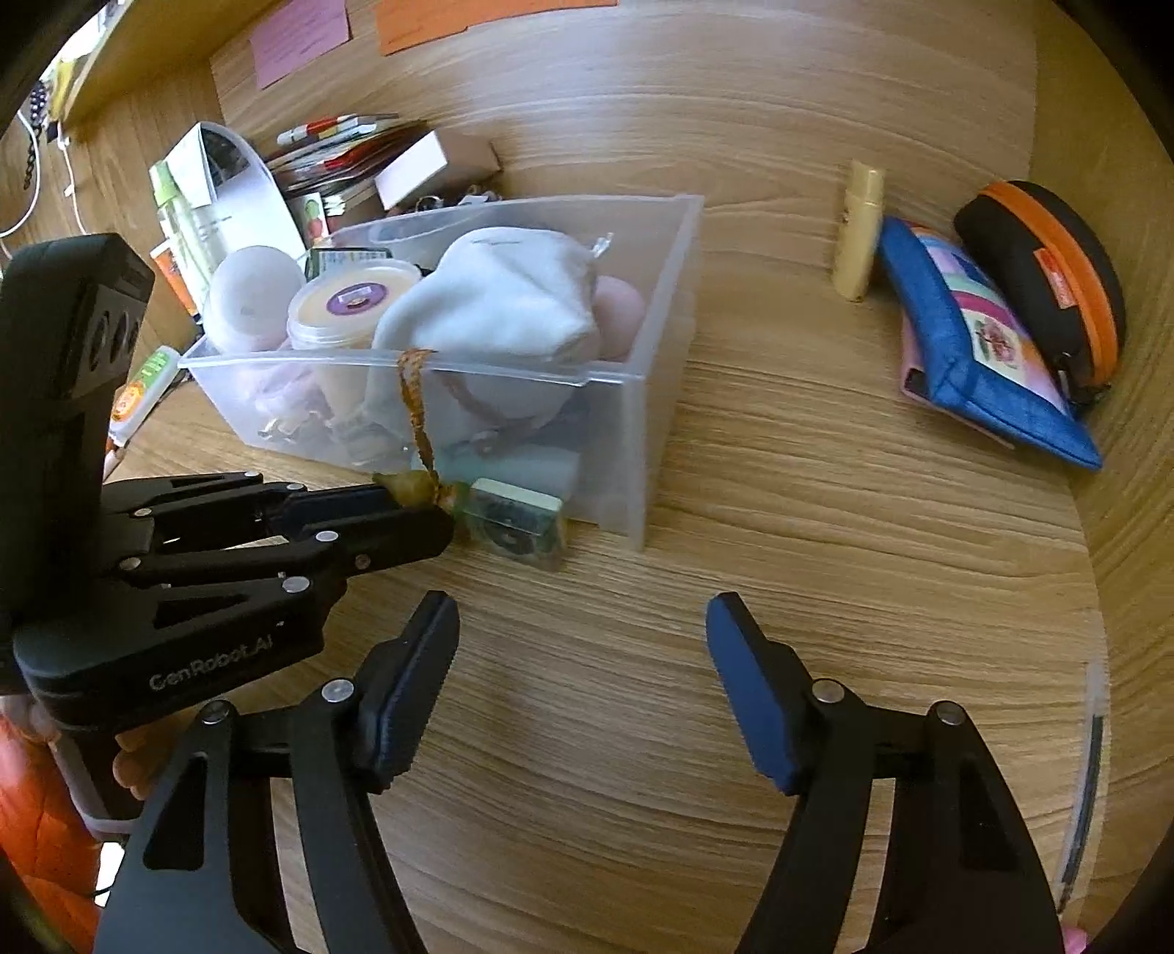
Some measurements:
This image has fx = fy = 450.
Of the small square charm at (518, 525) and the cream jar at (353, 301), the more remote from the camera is the cream jar.
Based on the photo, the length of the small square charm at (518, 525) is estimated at 4.1 centimeters.
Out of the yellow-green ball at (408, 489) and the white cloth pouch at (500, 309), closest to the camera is the white cloth pouch.
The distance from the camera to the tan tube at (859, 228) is 21.7 centimeters.
